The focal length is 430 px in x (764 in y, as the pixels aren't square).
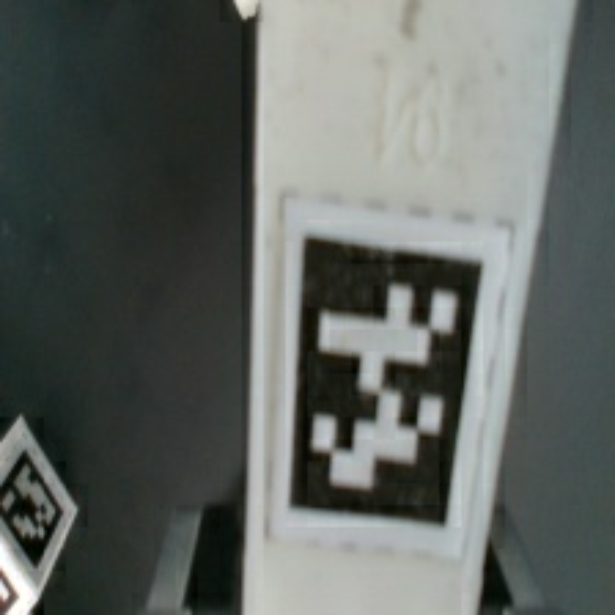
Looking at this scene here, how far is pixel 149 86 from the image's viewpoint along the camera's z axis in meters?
0.150

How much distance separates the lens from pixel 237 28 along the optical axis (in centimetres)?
14.8

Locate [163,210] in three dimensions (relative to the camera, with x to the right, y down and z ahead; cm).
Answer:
(-5.4, -1.9, 15.8)

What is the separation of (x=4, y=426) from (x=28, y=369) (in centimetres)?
1.9

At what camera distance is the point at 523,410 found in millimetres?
180

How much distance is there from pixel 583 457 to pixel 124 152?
0.196 metres

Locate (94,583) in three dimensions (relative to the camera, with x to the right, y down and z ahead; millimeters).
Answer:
(-93, 67, 186)

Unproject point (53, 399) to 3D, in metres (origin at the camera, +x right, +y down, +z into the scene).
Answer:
(-0.100, 0.021, 0.169)

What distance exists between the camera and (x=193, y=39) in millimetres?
147

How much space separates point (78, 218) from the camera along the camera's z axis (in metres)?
0.157

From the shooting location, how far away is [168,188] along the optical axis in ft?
0.512

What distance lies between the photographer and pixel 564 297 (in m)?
0.171

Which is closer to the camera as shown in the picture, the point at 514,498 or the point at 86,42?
the point at 86,42

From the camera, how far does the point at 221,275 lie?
163 millimetres

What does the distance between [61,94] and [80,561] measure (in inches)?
4.23

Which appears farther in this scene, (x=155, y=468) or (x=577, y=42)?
(x=155, y=468)

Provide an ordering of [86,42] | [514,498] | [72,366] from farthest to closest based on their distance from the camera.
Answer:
[514,498]
[72,366]
[86,42]

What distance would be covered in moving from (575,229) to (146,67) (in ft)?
0.527

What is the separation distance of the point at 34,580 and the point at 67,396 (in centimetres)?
3.8

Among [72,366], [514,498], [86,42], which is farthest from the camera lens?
[514,498]

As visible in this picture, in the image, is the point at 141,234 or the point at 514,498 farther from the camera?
the point at 514,498

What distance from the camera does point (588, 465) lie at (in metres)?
0.187
